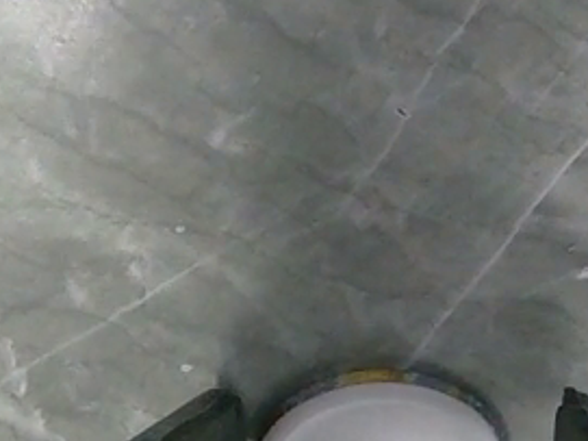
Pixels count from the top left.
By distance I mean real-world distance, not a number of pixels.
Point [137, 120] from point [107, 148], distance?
0.6 centimeters
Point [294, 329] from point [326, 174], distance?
2.7 centimeters
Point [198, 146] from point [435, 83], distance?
3.2 centimeters
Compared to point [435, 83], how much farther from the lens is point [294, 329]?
2.3 centimeters
